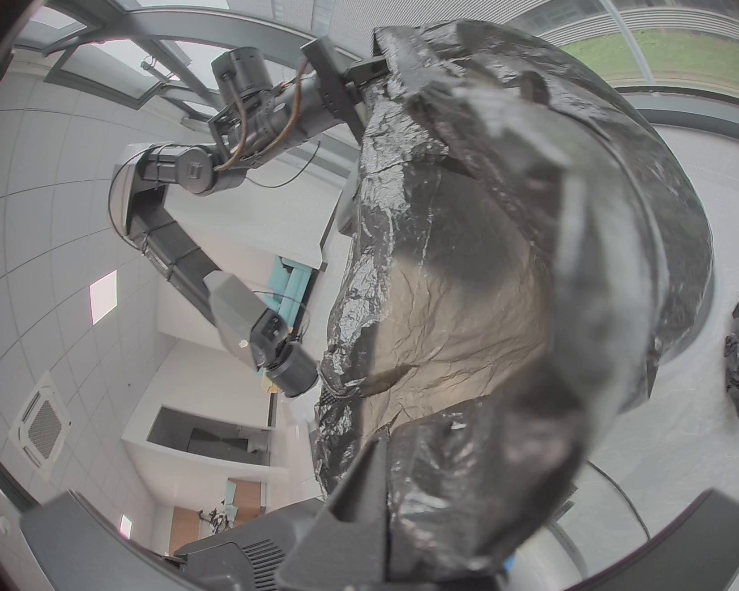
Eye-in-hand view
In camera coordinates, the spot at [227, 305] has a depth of 35.2 cm.
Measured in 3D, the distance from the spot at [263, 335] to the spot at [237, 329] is 4.4 cm.
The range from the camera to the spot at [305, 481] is 26.3 cm.
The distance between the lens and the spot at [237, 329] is 34.9 cm.
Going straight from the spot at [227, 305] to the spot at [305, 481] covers 29.6 cm.
